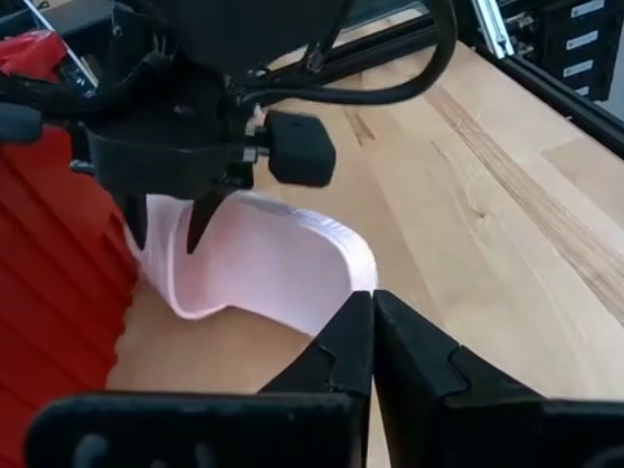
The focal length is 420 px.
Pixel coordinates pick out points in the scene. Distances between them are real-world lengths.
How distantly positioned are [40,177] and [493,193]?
1.173 ft

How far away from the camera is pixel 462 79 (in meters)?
0.52

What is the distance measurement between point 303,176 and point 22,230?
193 mm

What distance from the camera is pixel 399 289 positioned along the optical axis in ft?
1.03

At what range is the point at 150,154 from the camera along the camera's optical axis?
172 millimetres

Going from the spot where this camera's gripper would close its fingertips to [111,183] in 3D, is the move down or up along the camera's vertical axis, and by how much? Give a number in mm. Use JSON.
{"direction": "up", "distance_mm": 42}

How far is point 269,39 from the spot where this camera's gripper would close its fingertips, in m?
0.10

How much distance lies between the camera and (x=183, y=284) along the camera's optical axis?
298 mm

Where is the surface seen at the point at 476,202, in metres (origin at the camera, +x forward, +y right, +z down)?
(0.355, 0.140, -0.027)

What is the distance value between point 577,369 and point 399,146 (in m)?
0.28

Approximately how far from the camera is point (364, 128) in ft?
1.63

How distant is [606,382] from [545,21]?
0.52 metres

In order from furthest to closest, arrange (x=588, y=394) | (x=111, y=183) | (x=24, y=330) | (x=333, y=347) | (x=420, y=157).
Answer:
(x=420, y=157), (x=24, y=330), (x=588, y=394), (x=111, y=183), (x=333, y=347)

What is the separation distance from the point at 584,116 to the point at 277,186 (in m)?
0.31

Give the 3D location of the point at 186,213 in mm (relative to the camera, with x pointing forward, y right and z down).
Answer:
(281, -83, -13)

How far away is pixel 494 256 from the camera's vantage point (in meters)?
0.31

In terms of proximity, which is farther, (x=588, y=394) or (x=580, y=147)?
(x=580, y=147)

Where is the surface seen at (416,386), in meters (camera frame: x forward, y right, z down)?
(0.063, 0.016, 0.023)

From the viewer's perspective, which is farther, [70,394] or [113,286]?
[113,286]

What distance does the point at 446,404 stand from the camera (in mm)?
54

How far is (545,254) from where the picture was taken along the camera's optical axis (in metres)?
0.30

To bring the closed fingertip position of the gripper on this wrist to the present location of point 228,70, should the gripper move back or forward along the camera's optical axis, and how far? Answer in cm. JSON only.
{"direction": "forward", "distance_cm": 3.8}

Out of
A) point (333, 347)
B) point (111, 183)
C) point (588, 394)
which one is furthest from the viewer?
point (588, 394)

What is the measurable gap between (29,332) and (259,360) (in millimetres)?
148

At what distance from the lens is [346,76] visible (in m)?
0.61

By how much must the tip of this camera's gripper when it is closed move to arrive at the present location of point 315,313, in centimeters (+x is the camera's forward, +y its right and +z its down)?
(18.8, -1.1, 3.6)

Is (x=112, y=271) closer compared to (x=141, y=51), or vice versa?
(x=141, y=51)
